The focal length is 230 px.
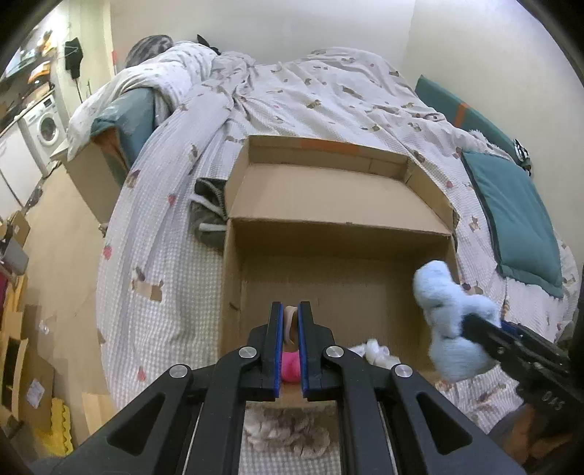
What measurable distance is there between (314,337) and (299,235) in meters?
0.17

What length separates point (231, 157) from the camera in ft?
1.59

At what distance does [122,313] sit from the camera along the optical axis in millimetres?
258

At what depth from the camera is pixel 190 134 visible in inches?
17.22

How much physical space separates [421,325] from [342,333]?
13.1 cm

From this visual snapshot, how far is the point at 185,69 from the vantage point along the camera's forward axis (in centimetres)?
56.4

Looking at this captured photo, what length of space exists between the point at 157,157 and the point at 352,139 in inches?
20.25

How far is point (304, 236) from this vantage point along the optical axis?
0.846 ft

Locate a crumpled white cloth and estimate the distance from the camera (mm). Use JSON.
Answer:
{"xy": [378, 353], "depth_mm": 256}

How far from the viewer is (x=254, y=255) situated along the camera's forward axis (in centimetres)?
31.5

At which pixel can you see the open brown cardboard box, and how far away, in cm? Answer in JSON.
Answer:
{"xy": [339, 205], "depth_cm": 25.9}

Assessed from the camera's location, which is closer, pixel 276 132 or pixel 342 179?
pixel 342 179

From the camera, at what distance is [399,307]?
0.31 m

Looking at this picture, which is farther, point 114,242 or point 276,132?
point 276,132

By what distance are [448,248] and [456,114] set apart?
3.947 feet

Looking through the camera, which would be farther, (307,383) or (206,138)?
(206,138)

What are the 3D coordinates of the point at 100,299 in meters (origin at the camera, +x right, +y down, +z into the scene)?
(-0.311, 0.084, 0.266)

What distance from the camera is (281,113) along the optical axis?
2.186ft

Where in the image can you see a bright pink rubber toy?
(291, 367)

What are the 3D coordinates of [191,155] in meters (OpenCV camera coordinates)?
(-0.208, -0.198, 0.415)

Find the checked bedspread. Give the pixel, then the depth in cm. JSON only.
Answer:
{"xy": [161, 256], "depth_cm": 32.0}
